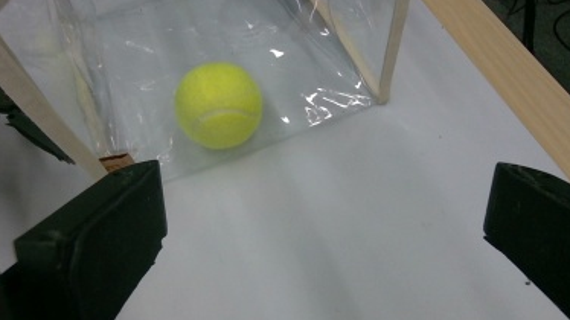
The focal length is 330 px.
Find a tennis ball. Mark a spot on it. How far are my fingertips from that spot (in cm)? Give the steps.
Where the fingertips would meet: pixel (322, 171), depth ≈ 11.2 cm
Tennis ball: pixel (217, 102), depth ≈ 22.8 cm
Ahead = object depth - fingertip depth = 22.8 - 11.2 = 11.6 cm
Right of the fingertips ≈ -6.3 cm
Down from the fingertips ≈ -4.0 cm
Straight-line distance = √(ahead² + right² + down²) = √(11.6² + (-6.3)² + (-4.0)²) = 13.8 cm
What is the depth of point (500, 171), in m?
0.083
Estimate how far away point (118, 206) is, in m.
0.066
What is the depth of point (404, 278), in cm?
24.5
